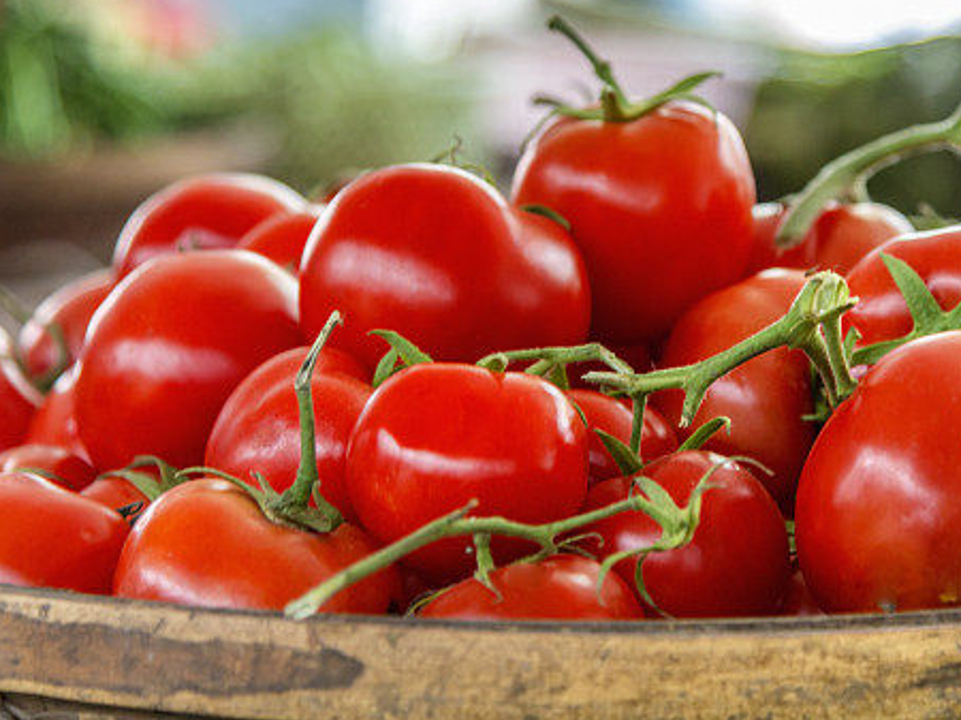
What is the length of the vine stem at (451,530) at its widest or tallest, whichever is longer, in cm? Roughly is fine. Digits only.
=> 8
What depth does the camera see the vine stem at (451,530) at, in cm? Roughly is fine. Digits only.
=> 61
